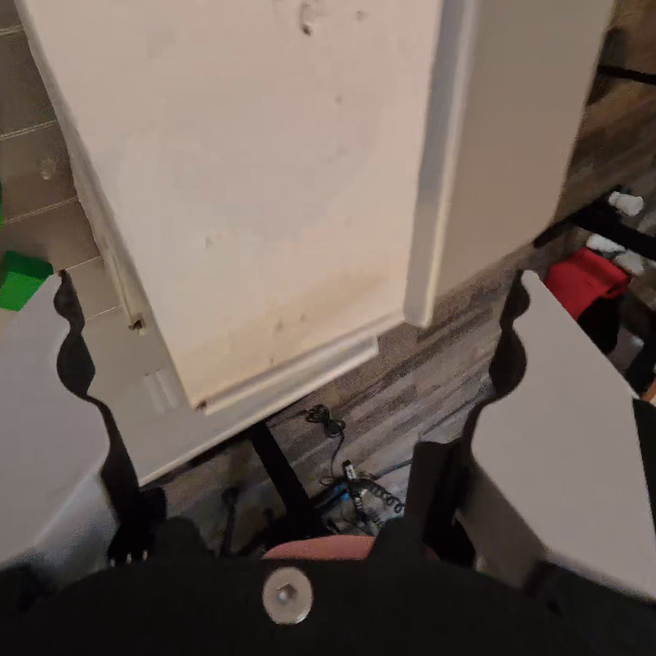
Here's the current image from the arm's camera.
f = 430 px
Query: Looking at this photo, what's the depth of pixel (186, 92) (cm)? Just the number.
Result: 9.9
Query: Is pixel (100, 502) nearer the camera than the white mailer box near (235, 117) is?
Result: Yes
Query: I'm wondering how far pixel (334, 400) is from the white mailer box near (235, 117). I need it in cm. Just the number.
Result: 188.9
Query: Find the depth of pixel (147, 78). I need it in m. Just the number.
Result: 0.092
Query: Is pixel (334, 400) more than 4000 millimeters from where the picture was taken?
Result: No
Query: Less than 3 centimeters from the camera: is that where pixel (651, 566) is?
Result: No
